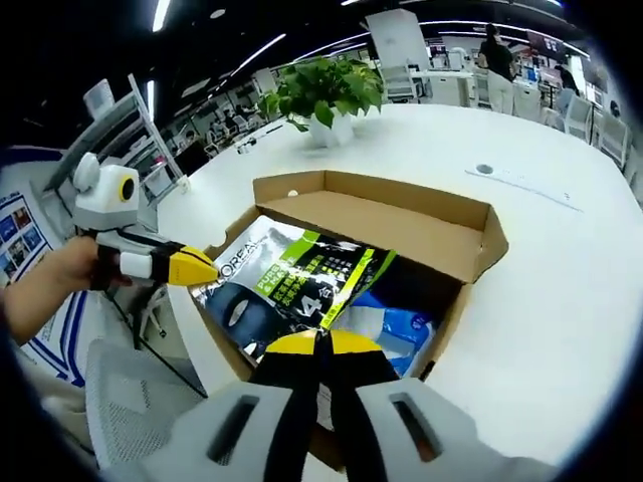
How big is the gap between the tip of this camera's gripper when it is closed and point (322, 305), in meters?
0.019

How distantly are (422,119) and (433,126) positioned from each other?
0.087 meters

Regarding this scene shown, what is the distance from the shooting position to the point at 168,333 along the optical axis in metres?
1.269

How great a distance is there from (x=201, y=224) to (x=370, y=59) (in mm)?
5889

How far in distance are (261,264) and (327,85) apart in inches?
20.43

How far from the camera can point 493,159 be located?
1.109 feet

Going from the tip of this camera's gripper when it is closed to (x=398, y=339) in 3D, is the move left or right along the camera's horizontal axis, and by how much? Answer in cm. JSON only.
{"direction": "right", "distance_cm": 4.8}

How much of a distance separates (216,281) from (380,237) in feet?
0.522

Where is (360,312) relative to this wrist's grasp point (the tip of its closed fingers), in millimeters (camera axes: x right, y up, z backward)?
(20, -6, -37)

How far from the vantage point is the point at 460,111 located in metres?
0.593

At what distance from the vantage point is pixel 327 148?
64.0 cm

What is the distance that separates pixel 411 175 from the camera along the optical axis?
389 mm

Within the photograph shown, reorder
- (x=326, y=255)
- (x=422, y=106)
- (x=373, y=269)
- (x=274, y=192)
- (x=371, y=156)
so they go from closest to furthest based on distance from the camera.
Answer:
(x=373, y=269), (x=326, y=255), (x=274, y=192), (x=371, y=156), (x=422, y=106)

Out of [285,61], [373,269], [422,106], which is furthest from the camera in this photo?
[285,61]

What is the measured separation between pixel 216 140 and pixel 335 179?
6.001 metres

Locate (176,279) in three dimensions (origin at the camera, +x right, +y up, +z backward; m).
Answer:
(-0.130, -0.038, -0.153)

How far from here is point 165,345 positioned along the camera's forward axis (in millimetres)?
1179

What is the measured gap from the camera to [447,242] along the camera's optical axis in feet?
0.616

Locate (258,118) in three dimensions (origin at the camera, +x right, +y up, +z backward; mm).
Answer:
(-1636, 3051, -4667)

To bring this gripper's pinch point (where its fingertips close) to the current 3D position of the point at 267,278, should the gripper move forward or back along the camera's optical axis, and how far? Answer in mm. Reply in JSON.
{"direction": "forward", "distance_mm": 39}

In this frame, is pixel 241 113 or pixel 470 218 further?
pixel 241 113

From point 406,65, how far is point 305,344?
3433 mm

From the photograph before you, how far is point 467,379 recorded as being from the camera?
0.431ft

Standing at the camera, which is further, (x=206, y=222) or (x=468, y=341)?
(x=206, y=222)

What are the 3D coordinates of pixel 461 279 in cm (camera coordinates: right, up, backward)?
(9.9, -3.0, -12.5)

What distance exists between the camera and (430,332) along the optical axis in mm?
142

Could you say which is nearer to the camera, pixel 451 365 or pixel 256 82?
pixel 451 365
